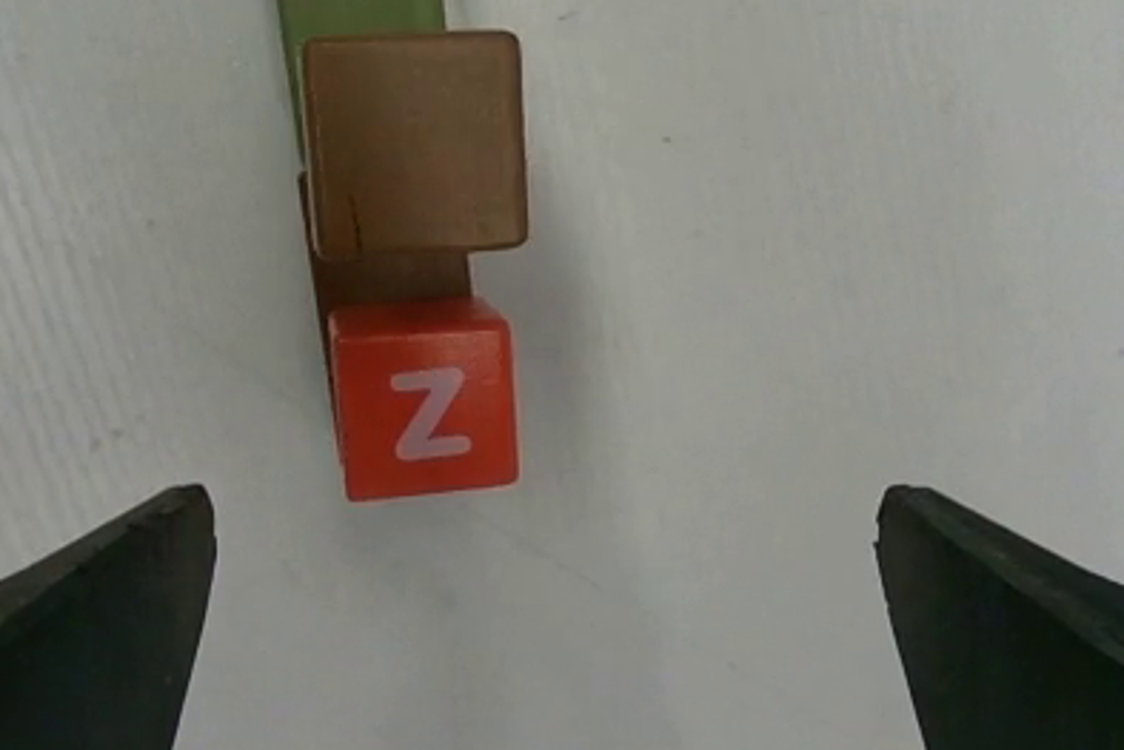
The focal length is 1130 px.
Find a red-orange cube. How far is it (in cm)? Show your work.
Position in the image: (426, 423)
Edge pixels: (417, 303), (433, 491)
Span in pixels = sqrt((433 - 417)^2 + (491 - 303)^2) = 189 px
True span: about 3.2 cm
Distance from the camera = focal length * true span / span in pixels = 1130 * 3.2 / 189 = 19.1 cm
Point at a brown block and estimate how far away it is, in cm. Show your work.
Position in the image: (415, 132)
Edge pixels: (306, 149), (522, 139)
Span in pixels = sqrt((522 - 306)^2 + (149 - 139)^2) = 216 px
True span: about 2.9 cm
Distance from the camera = focal length * true span / span in pixels = 1130 * 2.9 / 216 = 15.2 cm
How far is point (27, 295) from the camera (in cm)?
22.4
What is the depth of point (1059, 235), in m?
0.267
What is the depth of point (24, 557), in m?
0.233
